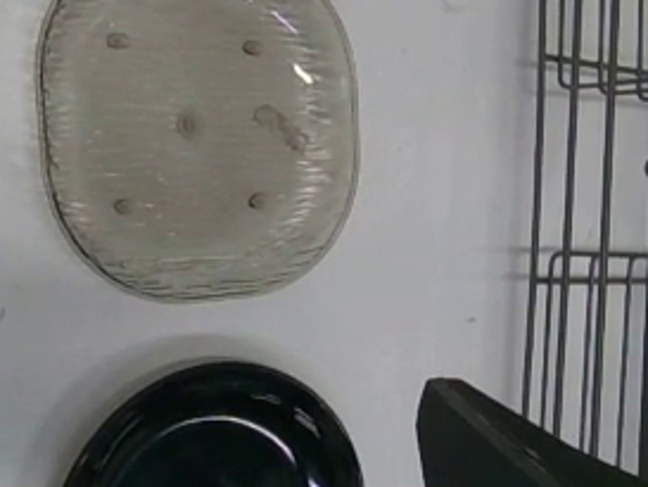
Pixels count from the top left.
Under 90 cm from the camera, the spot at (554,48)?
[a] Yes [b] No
[a] Yes

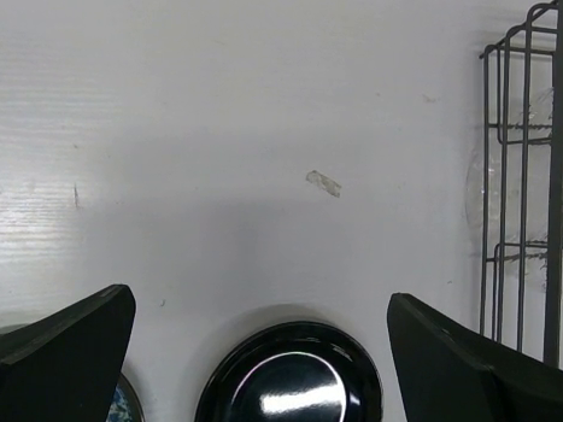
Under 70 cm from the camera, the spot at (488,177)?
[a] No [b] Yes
[b] Yes

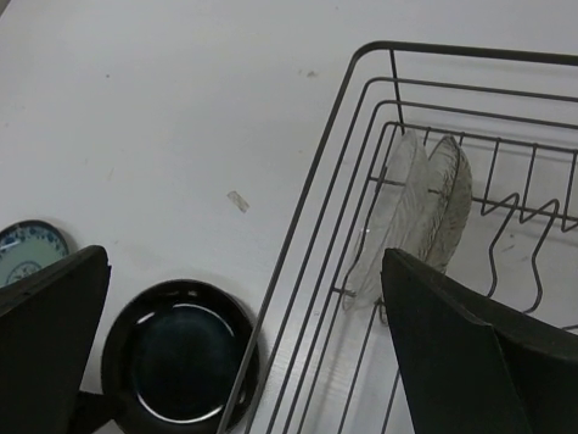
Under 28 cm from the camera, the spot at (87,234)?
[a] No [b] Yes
[a] No

